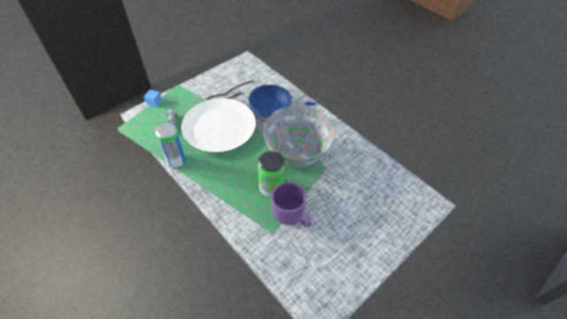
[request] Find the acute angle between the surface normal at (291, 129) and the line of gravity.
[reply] 62 degrees.
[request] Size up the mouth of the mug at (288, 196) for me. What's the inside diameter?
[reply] 7.8 cm.
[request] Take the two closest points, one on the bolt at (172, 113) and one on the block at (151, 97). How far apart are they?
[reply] 6.1 cm.
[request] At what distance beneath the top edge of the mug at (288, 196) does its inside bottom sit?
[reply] 6.8 cm.
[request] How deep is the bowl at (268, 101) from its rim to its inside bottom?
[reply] 3.5 cm.
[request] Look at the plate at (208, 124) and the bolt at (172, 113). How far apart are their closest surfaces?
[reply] 2.3 cm.
